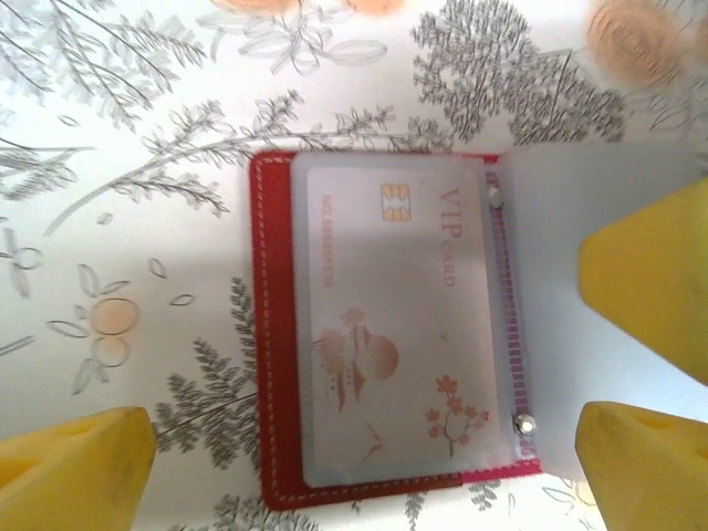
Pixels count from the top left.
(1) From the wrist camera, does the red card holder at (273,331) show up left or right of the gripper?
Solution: Left.
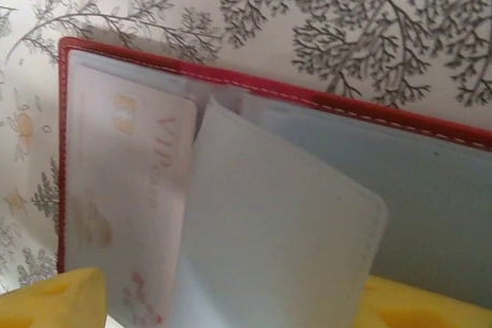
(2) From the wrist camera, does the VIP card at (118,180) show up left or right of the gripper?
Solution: Left.
